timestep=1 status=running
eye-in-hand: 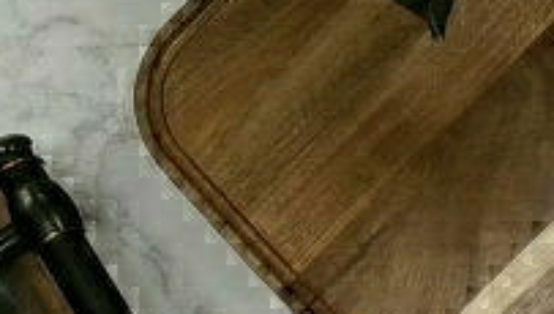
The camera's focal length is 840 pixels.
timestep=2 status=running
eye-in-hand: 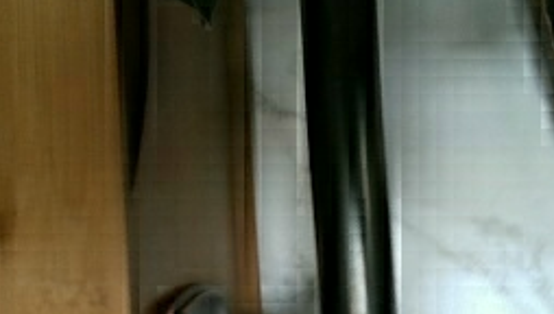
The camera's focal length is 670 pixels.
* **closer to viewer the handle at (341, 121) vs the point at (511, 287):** the handle at (341, 121)
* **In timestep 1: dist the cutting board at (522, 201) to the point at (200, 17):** 20.7 centimetres
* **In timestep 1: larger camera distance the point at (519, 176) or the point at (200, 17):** the point at (200, 17)
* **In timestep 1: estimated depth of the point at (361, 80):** 45.2 centimetres
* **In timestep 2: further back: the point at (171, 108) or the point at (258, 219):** the point at (258, 219)
